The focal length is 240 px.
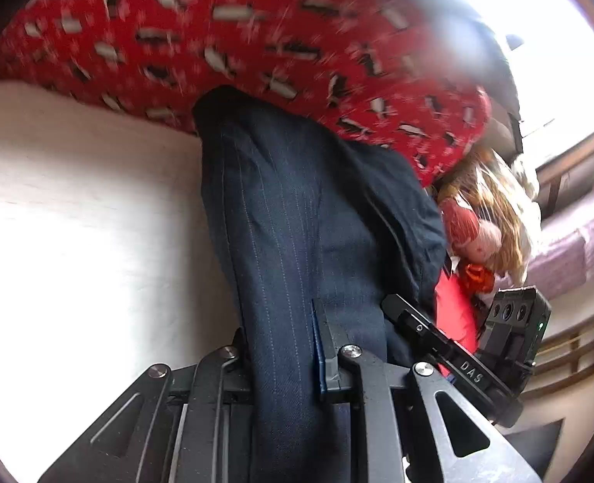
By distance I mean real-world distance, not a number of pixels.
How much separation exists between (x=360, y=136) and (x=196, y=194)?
23.5 centimetres

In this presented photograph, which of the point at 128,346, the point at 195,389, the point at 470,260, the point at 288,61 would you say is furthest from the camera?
the point at 470,260

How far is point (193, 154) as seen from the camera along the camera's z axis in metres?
0.23

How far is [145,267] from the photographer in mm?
167

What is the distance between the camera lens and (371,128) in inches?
11.75

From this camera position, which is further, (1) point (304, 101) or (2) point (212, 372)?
(1) point (304, 101)

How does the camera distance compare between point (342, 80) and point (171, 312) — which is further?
point (342, 80)

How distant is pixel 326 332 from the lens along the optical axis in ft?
0.34

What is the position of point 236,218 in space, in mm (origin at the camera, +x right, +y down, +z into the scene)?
(-34, -13, 130)

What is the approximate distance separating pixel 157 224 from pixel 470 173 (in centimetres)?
77.8

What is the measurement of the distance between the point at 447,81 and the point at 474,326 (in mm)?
873

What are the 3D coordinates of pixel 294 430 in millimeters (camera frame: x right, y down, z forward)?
(-1, 71, 69)

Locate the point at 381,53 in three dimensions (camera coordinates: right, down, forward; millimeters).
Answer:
(96, -213, 194)

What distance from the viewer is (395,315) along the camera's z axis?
0.19 m

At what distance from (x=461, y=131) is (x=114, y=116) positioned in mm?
479

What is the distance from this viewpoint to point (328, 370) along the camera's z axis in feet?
0.25

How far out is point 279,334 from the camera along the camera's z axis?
0.09 meters

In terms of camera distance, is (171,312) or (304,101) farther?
(304,101)

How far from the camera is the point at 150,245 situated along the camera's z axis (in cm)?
17.4

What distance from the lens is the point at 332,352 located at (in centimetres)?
8.7

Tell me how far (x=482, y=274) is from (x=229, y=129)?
824mm

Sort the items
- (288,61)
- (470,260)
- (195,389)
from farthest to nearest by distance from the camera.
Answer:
(470,260), (288,61), (195,389)

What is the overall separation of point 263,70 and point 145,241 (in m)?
0.21
